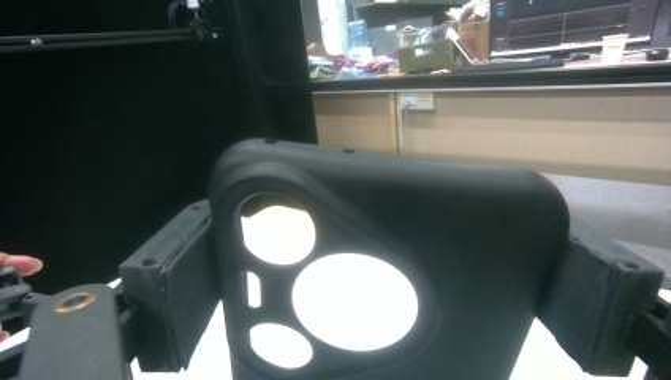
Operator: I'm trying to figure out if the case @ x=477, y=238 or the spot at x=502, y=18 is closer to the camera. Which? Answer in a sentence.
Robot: The case @ x=477, y=238 is nearer.
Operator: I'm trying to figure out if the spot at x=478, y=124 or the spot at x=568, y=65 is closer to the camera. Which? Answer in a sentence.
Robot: The spot at x=568, y=65 is nearer.
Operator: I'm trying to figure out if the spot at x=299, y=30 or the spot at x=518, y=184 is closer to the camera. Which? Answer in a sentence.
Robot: The spot at x=518, y=184 is nearer.
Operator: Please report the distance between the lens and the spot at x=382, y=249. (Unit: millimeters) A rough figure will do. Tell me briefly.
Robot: Approximately 77 mm.
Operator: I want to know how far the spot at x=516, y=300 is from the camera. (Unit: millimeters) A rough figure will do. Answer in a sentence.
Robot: I'd estimate 80 mm.
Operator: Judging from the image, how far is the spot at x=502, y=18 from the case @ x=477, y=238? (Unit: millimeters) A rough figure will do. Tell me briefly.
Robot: Straight line: 1849 mm.
